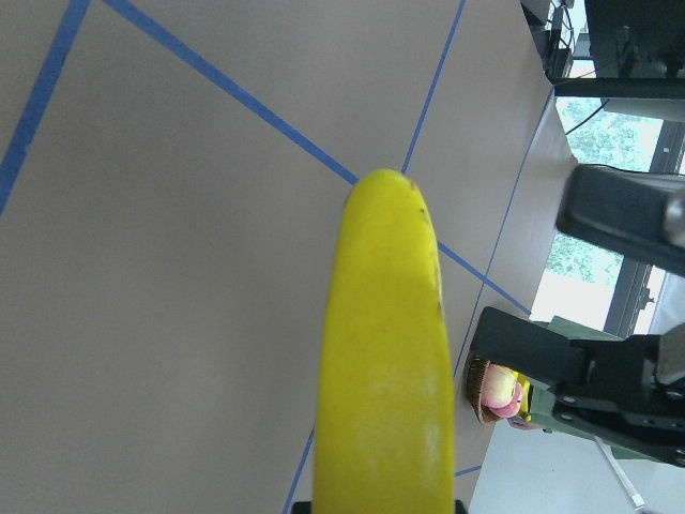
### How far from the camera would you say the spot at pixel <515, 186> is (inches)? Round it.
37 inches

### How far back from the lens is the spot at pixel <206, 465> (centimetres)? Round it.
46 centimetres

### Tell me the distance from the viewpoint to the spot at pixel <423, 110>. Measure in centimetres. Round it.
62 centimetres

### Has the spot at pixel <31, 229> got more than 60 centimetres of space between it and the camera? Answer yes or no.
no

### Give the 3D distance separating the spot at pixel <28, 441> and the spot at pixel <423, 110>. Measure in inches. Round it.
20 inches

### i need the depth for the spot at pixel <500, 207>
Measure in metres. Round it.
0.91 metres

